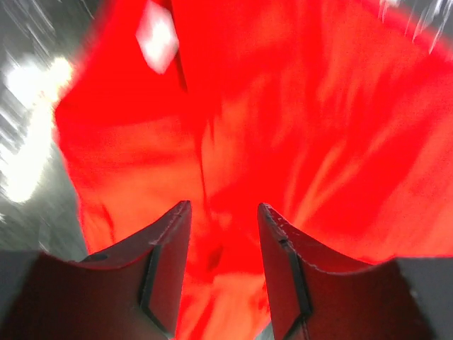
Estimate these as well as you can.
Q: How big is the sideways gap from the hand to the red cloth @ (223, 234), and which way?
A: I'd say 3 millimetres left.
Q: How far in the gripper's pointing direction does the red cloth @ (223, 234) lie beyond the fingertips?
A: 49 millimetres more.
